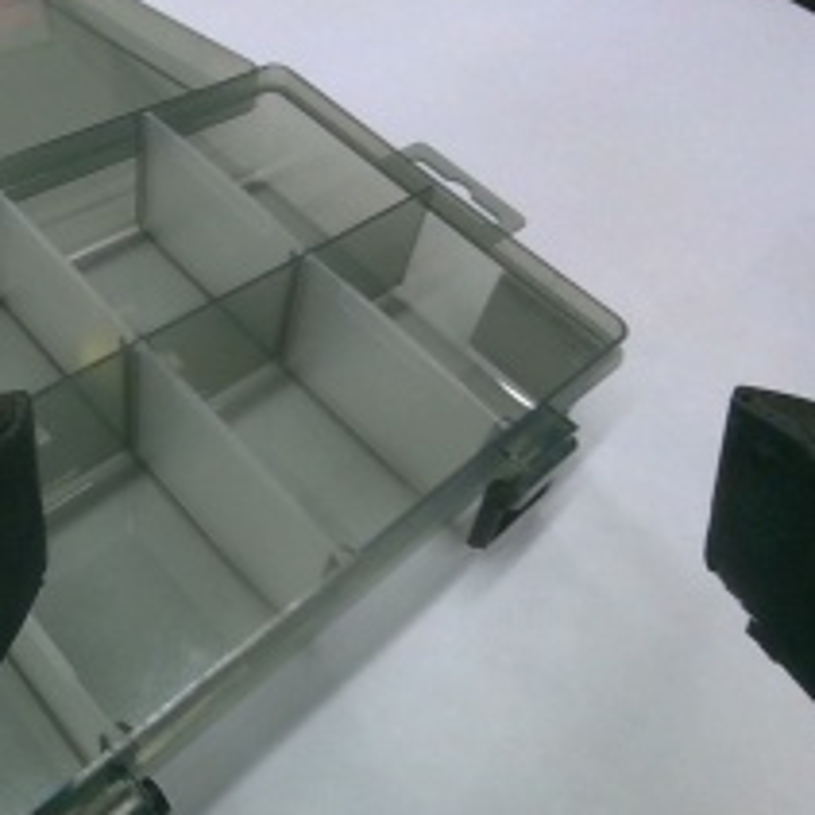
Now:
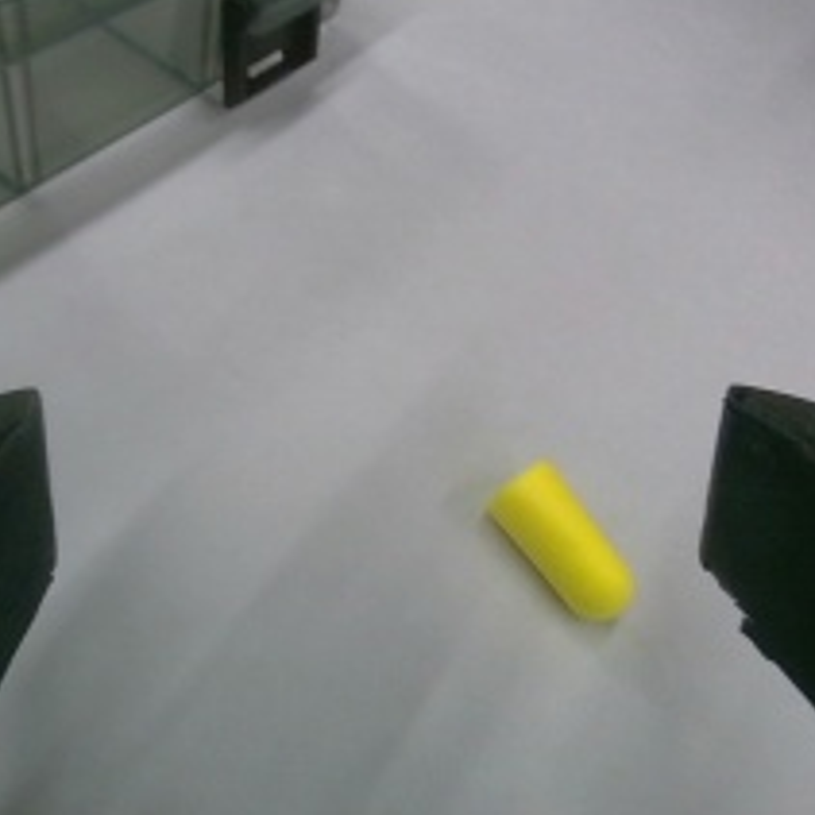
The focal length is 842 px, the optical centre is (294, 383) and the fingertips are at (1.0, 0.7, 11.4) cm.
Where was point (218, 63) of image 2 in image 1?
[471, 519]
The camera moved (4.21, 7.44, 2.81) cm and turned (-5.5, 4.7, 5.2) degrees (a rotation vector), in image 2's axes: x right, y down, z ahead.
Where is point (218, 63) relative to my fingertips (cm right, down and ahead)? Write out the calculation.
In image 1: (471, 519)
Lens distortion: small
With the camera's turn undone = (471, 519) rotated by (5.5, -4.7, -5.2) degrees = (406, 423)
Shift in y = 423 - 63 = 360 px
Pixels from centre = 423 - 383 = 40 px
Depth = (focal length * move down - pixels from centre * move ahead) / shift = (842 * 7.44 - 40 * 2.81) / 360 = (6264.48 - 112.4) / 360 = 6152.08 / 360 = 17.1 cm
Right of the camera = (x - centre x) * depth / focal length = (218 - 294) * 17.1 / 842 = -1.5 cm
Down from the camera = (y - centre y) * depth / focal length = (63 - 383) * 17.1 / 842 = -6.5 cm
From the fingertips = (right, down, depth) - fingertips = (-1.5, -6.5, 17.1) - (1.0, 0.7, 11.4) = (-2.5, -7.2, 5.7) cm
Between the fingers? no
